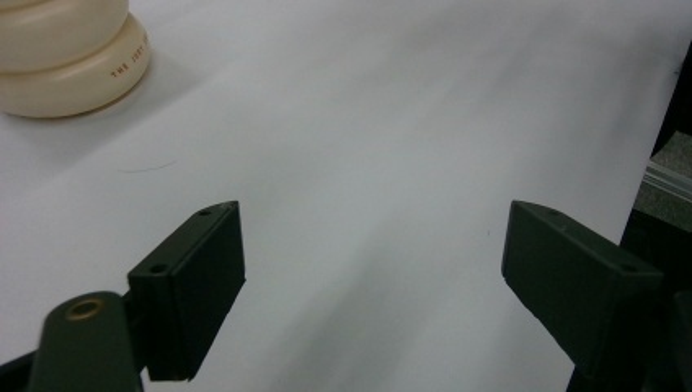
How far is the cup @ (66, 56) to the point at (521, 85), in inches? Answer: 11.4 in
Depth reading at the cup @ (66, 56), in inches? Answer: 7.4 in
Depth check: is the point at (521, 85) in front of the point at (98, 35) from the camera's point of view? Answer: No
How far off is the point at (281, 262) from whoever took this picture, in inches? Answer: 6.6 in
How much farther into the scene does the point at (263, 80) lie than the point at (75, 102), in inches? Answer: 1.8 in
Camera-to-point at (87, 222) range, in inches? Answer: 6.8 in
